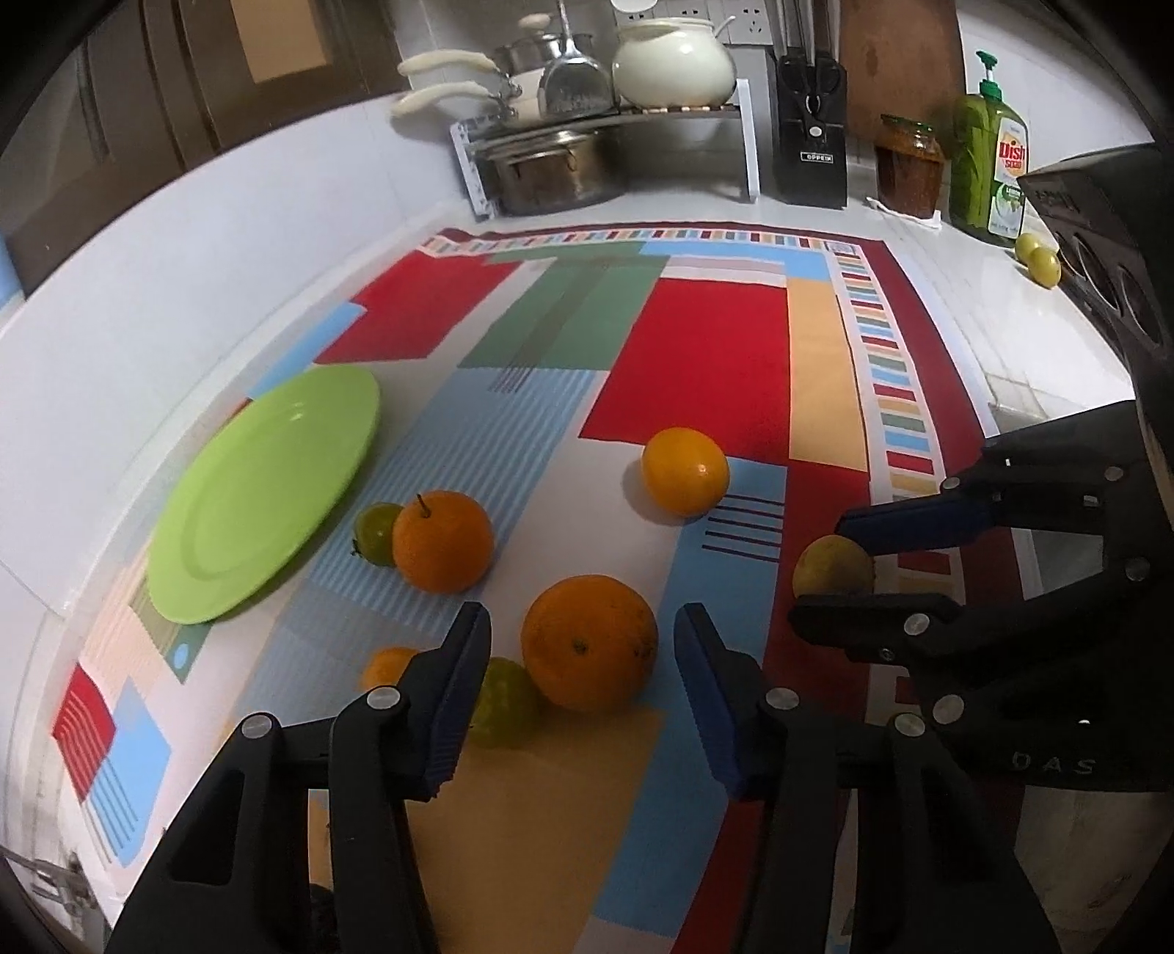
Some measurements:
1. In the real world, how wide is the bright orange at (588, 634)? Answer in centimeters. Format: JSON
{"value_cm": 3.9}
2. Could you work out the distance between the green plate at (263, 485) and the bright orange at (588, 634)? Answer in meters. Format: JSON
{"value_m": 0.257}
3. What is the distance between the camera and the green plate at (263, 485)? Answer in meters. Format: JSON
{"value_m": 0.249}
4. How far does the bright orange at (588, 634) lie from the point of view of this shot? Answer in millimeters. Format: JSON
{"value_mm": 118}
